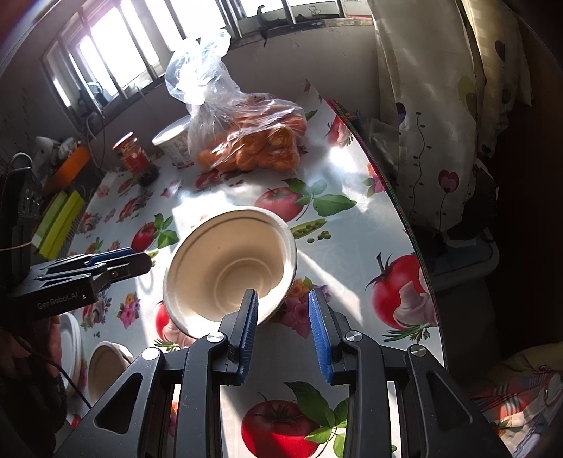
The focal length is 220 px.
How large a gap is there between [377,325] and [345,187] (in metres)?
0.168

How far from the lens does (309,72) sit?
44.1 centimetres

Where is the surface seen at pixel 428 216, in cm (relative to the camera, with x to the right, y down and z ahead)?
(28.9, -4.5, 35.5)

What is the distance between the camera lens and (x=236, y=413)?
0.144 metres

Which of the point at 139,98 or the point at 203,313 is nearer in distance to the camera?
the point at 203,313

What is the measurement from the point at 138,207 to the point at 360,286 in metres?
0.462

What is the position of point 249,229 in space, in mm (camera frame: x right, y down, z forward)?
(-32, -10, 216)

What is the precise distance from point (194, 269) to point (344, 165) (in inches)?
9.00

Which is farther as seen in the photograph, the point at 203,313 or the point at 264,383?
the point at 203,313

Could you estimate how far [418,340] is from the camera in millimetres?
138

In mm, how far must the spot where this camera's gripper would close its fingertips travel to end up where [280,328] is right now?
71

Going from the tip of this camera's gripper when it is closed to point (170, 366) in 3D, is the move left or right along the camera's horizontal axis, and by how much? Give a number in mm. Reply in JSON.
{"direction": "left", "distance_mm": 43}

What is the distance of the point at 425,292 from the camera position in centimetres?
15.0

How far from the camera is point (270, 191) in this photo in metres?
0.297

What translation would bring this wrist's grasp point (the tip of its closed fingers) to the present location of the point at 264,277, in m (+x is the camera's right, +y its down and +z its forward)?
(-0.018, 0.001, 0.084)

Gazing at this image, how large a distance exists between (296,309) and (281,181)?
185 mm

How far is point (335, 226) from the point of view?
232mm

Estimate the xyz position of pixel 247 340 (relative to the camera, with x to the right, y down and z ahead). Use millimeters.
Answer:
(-14, 42, 82)

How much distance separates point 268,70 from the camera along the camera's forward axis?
0.444m

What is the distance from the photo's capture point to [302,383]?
0.150 meters

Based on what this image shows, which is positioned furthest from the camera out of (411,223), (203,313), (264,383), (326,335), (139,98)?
(139,98)

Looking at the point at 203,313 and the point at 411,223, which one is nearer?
the point at 203,313

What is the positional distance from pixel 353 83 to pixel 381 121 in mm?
143

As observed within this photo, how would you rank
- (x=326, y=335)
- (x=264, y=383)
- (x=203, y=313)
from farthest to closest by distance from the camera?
(x=203, y=313), (x=264, y=383), (x=326, y=335)

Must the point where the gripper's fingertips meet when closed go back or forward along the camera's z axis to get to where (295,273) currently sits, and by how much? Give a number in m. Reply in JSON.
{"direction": "forward", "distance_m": 0.027}

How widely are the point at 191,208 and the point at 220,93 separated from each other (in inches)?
7.32

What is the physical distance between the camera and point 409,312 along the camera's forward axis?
0.153 metres
